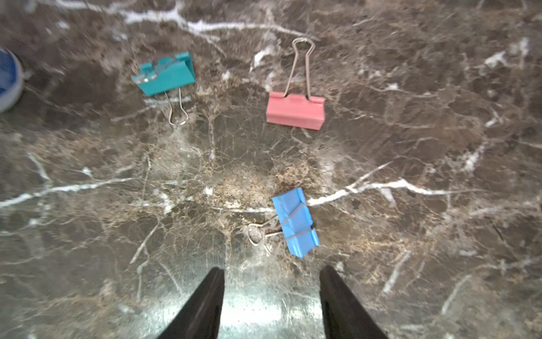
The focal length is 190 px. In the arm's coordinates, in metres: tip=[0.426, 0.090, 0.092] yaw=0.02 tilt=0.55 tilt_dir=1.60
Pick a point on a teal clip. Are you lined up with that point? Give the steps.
Teal clip: at (170, 74)
Going straight down, the gripper lands at: (270, 236)
Error right in the picture ≈ -0.092 m
Error up in the picture ≈ 0.138 m
Picture right, in the arm's axes = (cos(yaw), sin(yaw)) = (cos(0.02), sin(0.02)) = (1.000, 0.020)
Picture up, in the arm's axes = (-sin(yaw), cos(yaw)) = (-0.020, 1.000)
Move = error right × picture right + error up × picture up = -0.092 × (1.000, 0.020) + 0.138 × (-0.020, 1.000) = (-0.095, 0.136) m
Target = tip + move = (0.426, 0.090) + (-0.095, 0.136) = (0.331, 0.226) m
Length of the move = √((-0.095)² + 0.136²) = 0.166 m
Lined up (within 0.02 m)? 0.166 ≥ 0.02, so no
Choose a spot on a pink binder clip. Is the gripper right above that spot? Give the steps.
Pink binder clip: at (294, 110)
Going straight down, the gripper lands at: (270, 236)
Error right in the picture ≈ 0.020 m
Error up in the picture ≈ 0.107 m
Picture right, in the arm's axes = (cos(yaw), sin(yaw)) = (cos(0.02), sin(0.02)) = (1.000, 0.020)
Picture up, in the arm's axes = (-sin(yaw), cos(yaw)) = (-0.020, 1.000)
Move = error right × picture right + error up × picture up = 0.020 × (1.000, 0.020) + 0.107 × (-0.020, 1.000) = (0.018, 0.107) m
Target = tip + move = (0.426, 0.090) + (0.018, 0.107) = (0.444, 0.197) m
Length of the move = √(0.018² + 0.107²) = 0.109 m
Lined up (within 0.02 m)? 0.109 ≥ 0.02, so no
